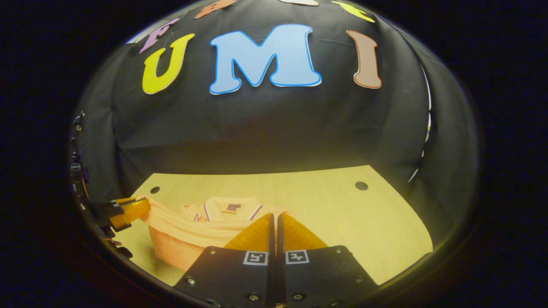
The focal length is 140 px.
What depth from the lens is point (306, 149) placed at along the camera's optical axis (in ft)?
1.63

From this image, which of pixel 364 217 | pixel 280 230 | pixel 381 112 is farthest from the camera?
pixel 381 112

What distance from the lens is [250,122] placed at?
43.0 cm

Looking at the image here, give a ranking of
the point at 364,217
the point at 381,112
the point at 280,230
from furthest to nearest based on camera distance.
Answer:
1. the point at 381,112
2. the point at 364,217
3. the point at 280,230

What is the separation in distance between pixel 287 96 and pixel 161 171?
2.312 ft

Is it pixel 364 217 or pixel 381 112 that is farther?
pixel 381 112

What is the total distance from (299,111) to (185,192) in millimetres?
526

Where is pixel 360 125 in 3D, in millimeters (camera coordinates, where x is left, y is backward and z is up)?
(-339, -449, 142)

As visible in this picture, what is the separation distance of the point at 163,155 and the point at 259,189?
474 mm

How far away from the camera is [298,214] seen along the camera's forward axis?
354mm

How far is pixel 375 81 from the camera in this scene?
330 mm

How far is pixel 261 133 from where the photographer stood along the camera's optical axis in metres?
0.45

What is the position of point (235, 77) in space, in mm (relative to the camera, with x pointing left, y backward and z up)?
(121, -346, 286)

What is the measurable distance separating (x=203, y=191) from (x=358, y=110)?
2.181 ft

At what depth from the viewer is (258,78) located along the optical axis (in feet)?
1.15

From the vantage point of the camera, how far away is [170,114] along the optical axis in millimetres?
387

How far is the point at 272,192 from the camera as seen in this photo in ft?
1.46

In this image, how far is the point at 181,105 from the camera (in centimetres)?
37.5

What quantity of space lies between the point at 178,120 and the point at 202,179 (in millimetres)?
287

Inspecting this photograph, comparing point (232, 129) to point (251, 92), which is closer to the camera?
point (251, 92)

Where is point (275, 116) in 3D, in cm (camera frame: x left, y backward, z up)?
(-0.3, -42.4, 15.3)

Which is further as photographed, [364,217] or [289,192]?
[289,192]

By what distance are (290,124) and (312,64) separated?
24.9 centimetres
